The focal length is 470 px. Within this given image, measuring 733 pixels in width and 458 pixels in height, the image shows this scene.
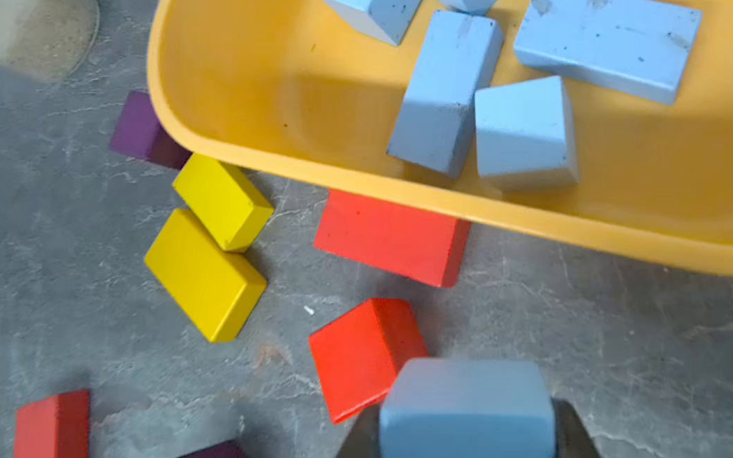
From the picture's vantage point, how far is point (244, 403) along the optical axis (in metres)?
0.229

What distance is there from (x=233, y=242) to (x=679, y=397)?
188 millimetres

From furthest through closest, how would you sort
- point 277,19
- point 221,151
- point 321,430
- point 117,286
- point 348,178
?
1. point 117,286
2. point 277,19
3. point 321,430
4. point 221,151
5. point 348,178

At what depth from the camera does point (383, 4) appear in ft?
0.617

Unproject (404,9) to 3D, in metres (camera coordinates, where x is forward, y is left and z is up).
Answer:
(0.197, -0.017, 0.090)

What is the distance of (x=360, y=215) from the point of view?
193 mm

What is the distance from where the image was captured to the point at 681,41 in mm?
132

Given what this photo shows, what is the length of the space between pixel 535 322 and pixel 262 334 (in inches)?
4.80

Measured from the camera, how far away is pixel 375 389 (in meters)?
0.163

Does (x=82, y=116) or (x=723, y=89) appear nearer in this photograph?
(x=723, y=89)

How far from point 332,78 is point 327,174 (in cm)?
10.1

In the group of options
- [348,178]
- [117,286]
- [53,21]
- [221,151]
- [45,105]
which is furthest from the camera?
[45,105]

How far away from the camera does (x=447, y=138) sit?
0.569ft

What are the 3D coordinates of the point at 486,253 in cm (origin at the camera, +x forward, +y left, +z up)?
(17.9, -4.7, -0.9)

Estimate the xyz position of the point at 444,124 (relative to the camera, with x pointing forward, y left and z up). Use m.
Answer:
(0.175, -0.030, 0.038)

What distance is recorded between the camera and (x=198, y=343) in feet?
0.811

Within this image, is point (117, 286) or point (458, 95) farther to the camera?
point (117, 286)

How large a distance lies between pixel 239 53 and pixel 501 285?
14.7cm

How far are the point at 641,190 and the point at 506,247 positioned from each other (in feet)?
0.172

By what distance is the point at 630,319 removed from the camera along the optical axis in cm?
15.0

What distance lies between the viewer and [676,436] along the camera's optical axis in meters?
0.141

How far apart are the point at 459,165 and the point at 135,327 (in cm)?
18.4
